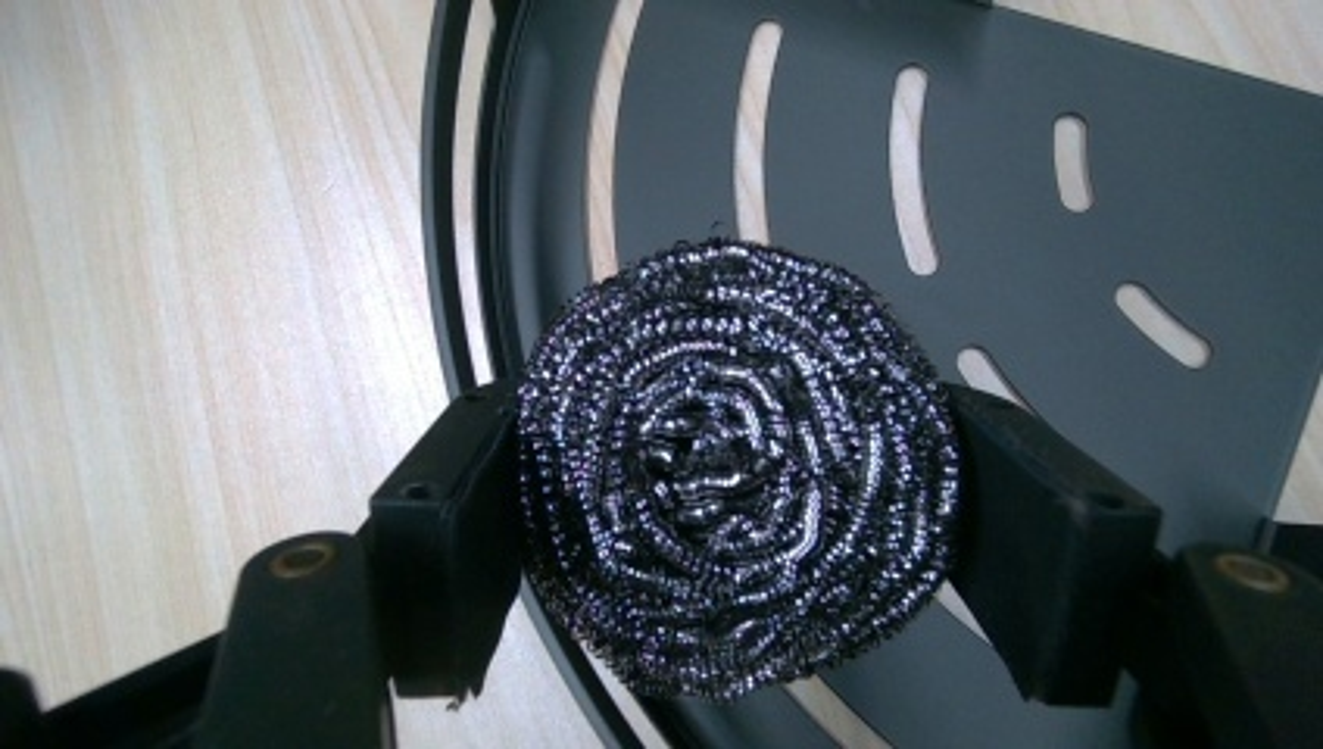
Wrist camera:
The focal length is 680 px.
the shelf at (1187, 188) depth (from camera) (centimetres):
16.1
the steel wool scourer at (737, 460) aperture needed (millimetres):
49
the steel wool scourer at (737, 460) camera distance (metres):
0.069
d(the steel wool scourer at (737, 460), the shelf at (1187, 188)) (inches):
6.3
